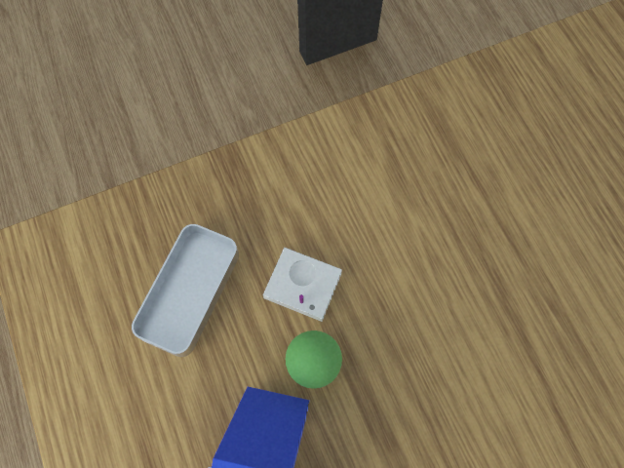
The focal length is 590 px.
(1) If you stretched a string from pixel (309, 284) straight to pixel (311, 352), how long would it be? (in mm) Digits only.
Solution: 104
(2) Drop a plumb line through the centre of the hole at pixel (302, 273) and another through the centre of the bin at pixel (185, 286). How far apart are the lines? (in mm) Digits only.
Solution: 146
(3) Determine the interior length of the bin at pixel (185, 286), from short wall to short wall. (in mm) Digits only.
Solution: 153
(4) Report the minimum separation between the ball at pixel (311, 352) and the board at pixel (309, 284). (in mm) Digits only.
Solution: 21
